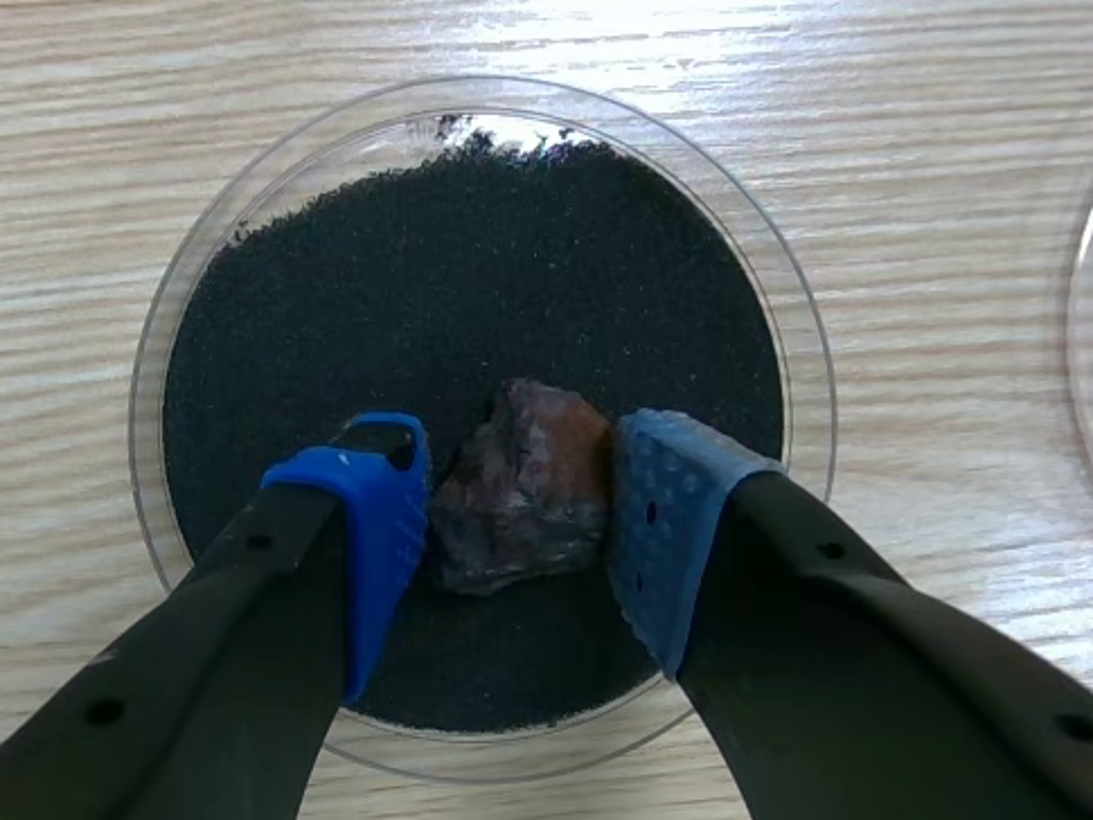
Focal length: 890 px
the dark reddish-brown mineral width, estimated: 0.03 metres.
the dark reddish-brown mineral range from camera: 0.13 metres.
